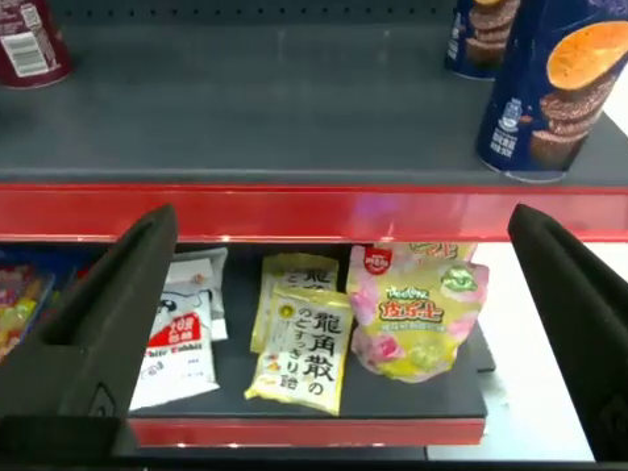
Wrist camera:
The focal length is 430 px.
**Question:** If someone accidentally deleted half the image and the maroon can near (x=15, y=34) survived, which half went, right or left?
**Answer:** right

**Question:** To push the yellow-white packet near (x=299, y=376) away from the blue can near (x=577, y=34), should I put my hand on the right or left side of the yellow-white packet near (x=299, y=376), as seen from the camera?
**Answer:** right

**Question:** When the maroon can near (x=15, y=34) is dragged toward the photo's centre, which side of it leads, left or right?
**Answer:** right

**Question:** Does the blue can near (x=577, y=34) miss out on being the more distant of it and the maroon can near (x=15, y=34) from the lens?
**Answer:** yes

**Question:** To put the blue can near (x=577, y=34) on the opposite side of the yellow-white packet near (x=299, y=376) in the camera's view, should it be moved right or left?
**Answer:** left

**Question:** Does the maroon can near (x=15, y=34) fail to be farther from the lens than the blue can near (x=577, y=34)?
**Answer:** no

